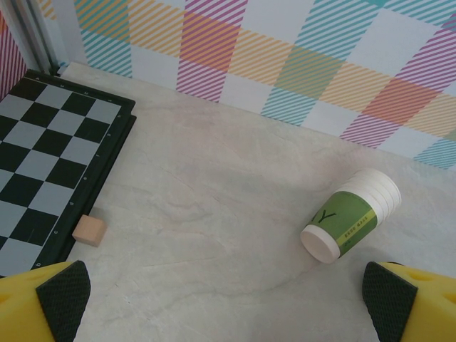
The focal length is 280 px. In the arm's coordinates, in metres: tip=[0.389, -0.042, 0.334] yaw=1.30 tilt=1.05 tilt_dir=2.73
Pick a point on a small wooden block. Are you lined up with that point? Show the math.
Small wooden block: at (90, 231)
Spot straight below the gripper: (165, 332)
Error right in the picture ~ -0.110 m
Error up in the picture ~ 0.112 m
Picture right, in the arm's axes = (cos(yaw), sin(yaw)) = (cos(1.30), sin(1.30)) = (0.267, 0.964)
Picture up, in the arm's axes = (-sin(yaw), cos(yaw)) = (-0.964, 0.267)
Move = error right * picture right + error up * picture up = -0.110 * (0.267, 0.964) + 0.112 * (-0.964, 0.267) = (-0.137, -0.076) m
Target = tip + move = (0.389, -0.042) + (-0.137, -0.076) = (0.252, -0.118) m
Distance to move = sqrt((-0.137)**2 + (-0.076)**2) = 0.157 m
Lined up (within 0.02 m)? 0.157 >= 0.02, so no
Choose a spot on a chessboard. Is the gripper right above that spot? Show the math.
Chessboard: at (50, 164)
Spot straight below the gripper: (165, 332)
Error right in the picture ~ -0.181 m
Error up in the picture ~ 0.198 m
Picture right, in the arm's axes = (cos(yaw), sin(yaw)) = (cos(1.30), sin(1.30)) = (0.267, 0.964)
Picture up, in the arm's axes = (-sin(yaw), cos(yaw)) = (-0.964, 0.267)
Move = error right * picture right + error up * picture up = -0.181 * (0.267, 0.964) + 0.198 * (-0.964, 0.267) = (-0.239, -0.122) m
Target = tip + move = (0.389, -0.042) + (-0.239, -0.122) = (0.150, -0.164) m
Distance to move = sqrt((-0.239)**2 + (-0.122)**2) = 0.268 m
Lined up (within 0.02 m)? 0.268 >= 0.02, so no
